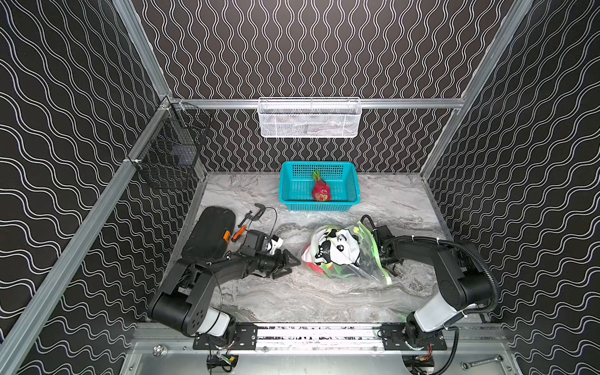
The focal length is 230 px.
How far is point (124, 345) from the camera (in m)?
0.729
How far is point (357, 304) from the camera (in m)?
0.833
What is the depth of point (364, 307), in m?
0.825
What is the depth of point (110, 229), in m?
0.675
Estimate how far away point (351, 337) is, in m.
0.773
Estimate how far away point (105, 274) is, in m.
0.649
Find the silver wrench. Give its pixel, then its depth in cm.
(465, 365), 71.0 cm
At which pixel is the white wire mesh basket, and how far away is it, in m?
(307, 118), 1.053 m
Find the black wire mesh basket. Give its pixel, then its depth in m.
(174, 139), 1.025 m
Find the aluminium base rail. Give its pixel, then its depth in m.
(270, 338), 0.772 m
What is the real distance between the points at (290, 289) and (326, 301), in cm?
13.7
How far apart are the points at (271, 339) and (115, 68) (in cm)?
96.1
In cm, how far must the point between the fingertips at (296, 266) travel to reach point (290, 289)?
8.6
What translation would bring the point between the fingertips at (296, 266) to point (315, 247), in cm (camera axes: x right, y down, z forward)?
7.0, -7.6, -2.4
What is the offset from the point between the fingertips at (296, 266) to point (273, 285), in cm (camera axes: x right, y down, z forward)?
-8.4, 7.3, 0.6
